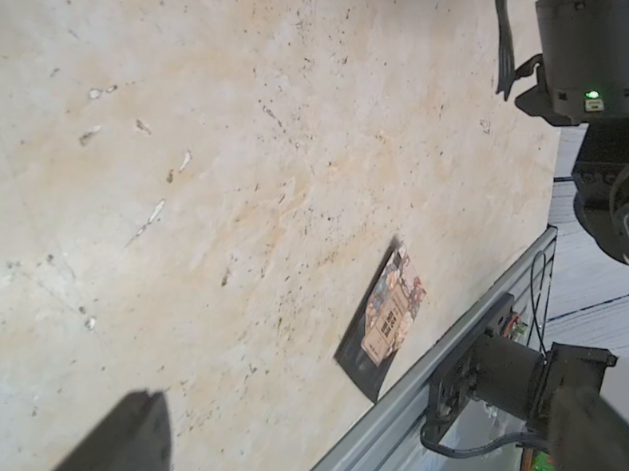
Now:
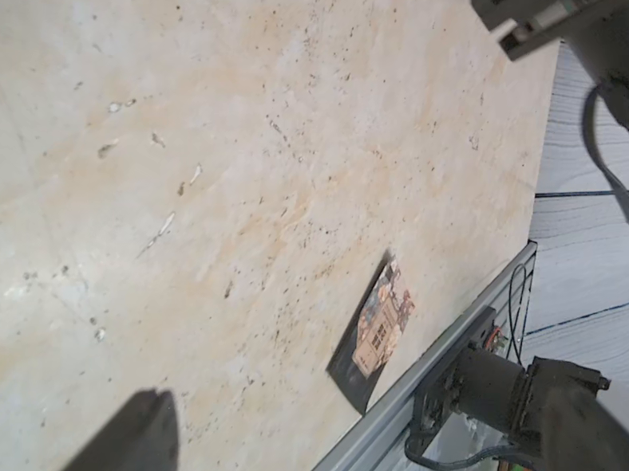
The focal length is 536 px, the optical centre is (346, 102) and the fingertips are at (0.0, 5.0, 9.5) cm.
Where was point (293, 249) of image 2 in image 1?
[293, 236]
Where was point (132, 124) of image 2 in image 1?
[115, 111]
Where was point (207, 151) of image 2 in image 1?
[197, 137]
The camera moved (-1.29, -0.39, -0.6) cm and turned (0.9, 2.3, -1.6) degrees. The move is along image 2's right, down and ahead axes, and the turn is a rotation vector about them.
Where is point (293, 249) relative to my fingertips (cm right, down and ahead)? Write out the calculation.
Match in image 1: (293, 236)
Lens distortion: small
With the camera's turn undone = (293, 236) rotated by (-0.9, -2.3, 1.6) degrees = (267, 244)
Parallax in x = 267 - 293 = -26 px
Pixels from centre = 267 - 346 = -79 px
Depth = (focal length * move right - pixels from centre * move ahead) / parallax = (536 * (-1.29) - (-79) * (-0.6)) / (-26) = (-691.44 - 47.4) / (-26) = -738.84 / (-26) = 28.4 cm
Right of the camera ~ -2.8 cm
Down from the camera ~ 7.3 cm
From the fingertips = (right, down, depth) - fingertips = (-2.8, 7.3, 28.4) - (0.0, 5.0, 9.5) = (-2.8, 2.3, 18.9) cm
Is that point where the fingertips would close? no
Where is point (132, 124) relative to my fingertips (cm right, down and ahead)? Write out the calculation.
Match in image 1: (115, 111)
Lens distortion: small
With the camera's turn undone = (115, 111) rotated by (-0.9, -2.3, 1.6) degrees = (89, 113)
Parallax in x = 89 - 132 = -43 px
Pixels from centre = 89 - 346 = -257 px
Depth = (focal length * move right - pixels from centre * move ahead) / parallax = (536 * (-1.29) - (-257) * (-0.6)) / (-43) = (-691.44 - 154.2) / (-43) = -845.64 / (-43) = 19.7 cm
Right of the camera = (x - centre x) * depth / focal length = (132 - 346) * 19.7 / 536 = -7.9 cm
Down from the camera = (y - centre y) * depth / focal length = (124 - 102) * 19.7 / 536 = 0.8 cm
From the fingertips = (right, down, depth) - fingertips = (-7.9, 0.8, 19.7) - (0.0, 5.0, 9.5) = (-7.9, -4.2, 10.2) cm
Is that point where the fingertips would close? no
